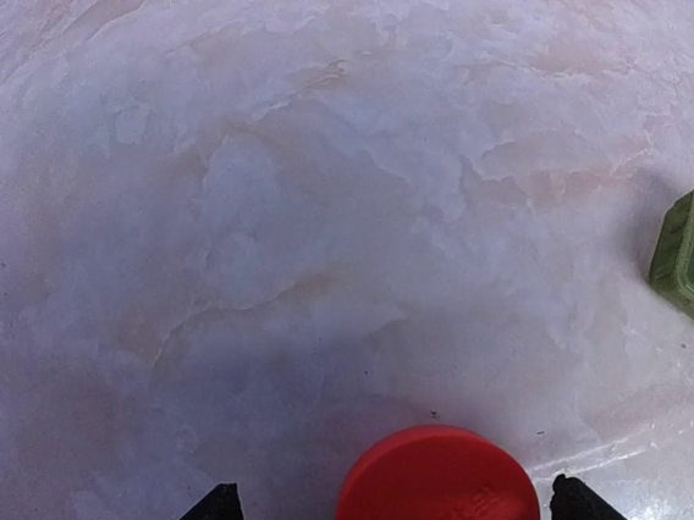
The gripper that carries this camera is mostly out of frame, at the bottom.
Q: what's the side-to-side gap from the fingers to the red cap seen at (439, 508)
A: I'd say 0.009 m to the right.
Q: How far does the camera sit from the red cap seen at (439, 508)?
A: 0.089 m from the camera.
